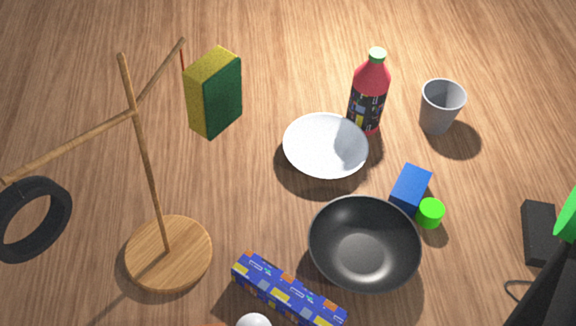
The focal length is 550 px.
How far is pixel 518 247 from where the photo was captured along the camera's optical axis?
955 millimetres

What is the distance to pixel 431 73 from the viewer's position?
122.4cm

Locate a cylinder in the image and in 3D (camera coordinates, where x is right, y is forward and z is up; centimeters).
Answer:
[430, 213], at (24.4, 94.9, -8.7)

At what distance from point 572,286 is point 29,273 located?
0.783 metres

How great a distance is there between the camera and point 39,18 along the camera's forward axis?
4.184ft

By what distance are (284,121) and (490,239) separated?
44.5cm

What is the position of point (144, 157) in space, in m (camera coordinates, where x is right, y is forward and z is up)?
(-0.184, 0.708, 0.007)

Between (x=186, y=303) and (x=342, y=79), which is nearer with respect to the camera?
(x=186, y=303)

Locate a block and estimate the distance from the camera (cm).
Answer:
(538, 231), 94.5 cm

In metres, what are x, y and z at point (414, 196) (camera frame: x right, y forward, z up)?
(0.220, 0.965, -0.059)

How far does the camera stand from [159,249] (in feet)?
2.964

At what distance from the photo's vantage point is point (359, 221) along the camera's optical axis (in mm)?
961

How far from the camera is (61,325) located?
832mm

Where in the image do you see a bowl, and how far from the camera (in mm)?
(325, 145), 1073 mm

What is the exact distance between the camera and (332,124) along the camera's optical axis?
108.9cm

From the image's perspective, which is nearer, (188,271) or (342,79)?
(188,271)

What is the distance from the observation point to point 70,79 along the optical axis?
1.158m

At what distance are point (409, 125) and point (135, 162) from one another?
54.4 cm

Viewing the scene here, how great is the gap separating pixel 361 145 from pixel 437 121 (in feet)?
0.520
